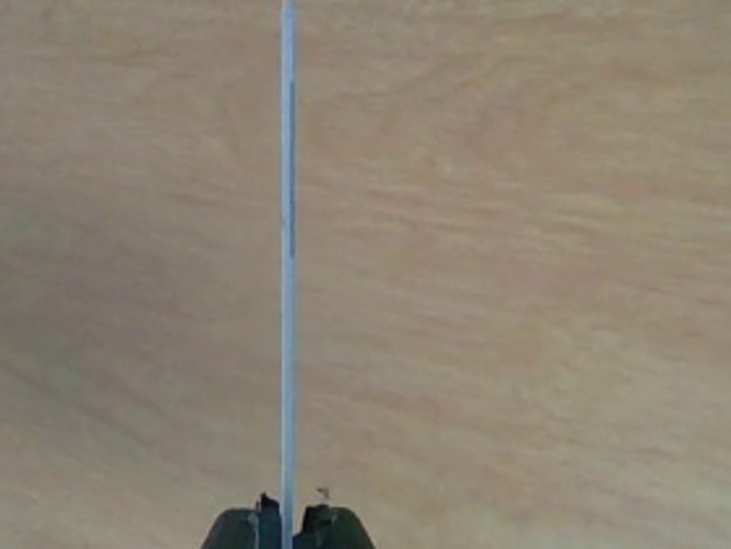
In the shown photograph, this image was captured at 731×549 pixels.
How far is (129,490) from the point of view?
0.394 m

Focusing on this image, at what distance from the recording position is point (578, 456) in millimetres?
285

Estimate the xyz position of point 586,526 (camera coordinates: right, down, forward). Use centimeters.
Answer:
(5.8, 6.6, 28.3)

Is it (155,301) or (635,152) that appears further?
(155,301)

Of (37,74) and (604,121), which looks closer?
(604,121)

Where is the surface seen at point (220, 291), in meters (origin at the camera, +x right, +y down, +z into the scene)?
(-0.052, 0.006, 0.368)

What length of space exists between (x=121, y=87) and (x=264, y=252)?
0.106 metres

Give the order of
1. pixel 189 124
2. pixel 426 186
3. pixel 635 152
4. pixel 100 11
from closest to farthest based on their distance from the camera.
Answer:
pixel 635 152 < pixel 426 186 < pixel 189 124 < pixel 100 11

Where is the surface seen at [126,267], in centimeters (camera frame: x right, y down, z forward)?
(-9.4, -0.3, 40.0)

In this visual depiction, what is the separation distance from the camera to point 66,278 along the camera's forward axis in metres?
0.422

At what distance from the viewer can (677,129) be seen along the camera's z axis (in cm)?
27.0

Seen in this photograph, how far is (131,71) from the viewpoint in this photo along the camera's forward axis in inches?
15.86

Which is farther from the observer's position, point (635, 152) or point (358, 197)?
point (358, 197)

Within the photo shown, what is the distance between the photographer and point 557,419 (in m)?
0.289

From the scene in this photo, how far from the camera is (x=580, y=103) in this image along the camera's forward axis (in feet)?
0.940

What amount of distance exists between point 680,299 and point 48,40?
11.77 inches

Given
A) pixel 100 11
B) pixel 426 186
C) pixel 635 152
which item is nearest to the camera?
pixel 635 152

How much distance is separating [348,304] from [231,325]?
0.173 feet

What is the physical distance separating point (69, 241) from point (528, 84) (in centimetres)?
21.7

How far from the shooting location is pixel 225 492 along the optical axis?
1.190 feet

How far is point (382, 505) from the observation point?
0.323 metres

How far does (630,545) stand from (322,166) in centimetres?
14.9

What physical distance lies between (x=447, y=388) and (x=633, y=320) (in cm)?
6.0
